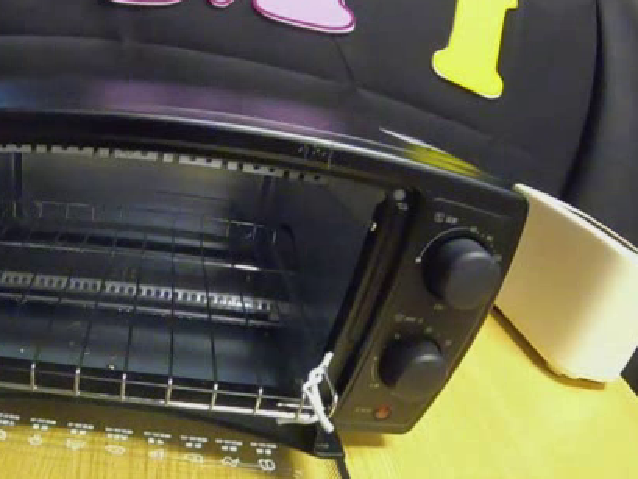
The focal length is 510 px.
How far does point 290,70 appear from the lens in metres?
0.716

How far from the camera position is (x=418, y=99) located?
79.5cm

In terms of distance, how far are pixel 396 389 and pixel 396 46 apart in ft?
2.164

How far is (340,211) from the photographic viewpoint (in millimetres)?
288

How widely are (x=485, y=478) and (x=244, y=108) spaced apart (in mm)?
297

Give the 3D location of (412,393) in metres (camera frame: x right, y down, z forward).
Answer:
(0.056, 0.092, 0.271)

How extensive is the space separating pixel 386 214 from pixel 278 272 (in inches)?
5.65

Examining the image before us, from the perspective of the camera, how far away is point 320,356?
0.272m

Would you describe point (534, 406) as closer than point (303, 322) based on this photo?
No

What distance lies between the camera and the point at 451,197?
0.787ft

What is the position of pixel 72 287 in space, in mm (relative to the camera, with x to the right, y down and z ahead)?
(-163, 33, 312)

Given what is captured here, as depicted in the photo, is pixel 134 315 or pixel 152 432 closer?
pixel 152 432

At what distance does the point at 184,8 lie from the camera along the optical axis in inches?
24.95

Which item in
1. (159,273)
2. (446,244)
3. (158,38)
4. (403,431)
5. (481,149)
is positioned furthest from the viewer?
(481,149)

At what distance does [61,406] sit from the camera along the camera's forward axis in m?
0.249

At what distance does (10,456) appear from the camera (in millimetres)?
203

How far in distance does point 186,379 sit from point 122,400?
1.42 inches
